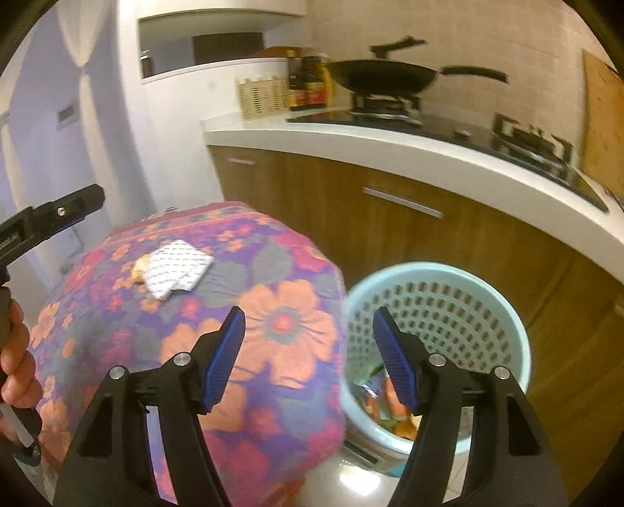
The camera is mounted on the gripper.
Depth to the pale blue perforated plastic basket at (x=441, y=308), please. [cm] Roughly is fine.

36 centimeters

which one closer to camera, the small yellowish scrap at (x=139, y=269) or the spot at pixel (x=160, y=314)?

The spot at pixel (x=160, y=314)

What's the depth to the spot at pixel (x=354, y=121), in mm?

429 millimeters

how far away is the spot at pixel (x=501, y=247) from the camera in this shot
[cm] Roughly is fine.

27 centimeters

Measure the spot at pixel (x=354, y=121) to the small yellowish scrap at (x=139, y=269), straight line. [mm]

465 millimeters

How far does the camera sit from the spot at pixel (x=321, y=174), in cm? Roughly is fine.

47 centimeters

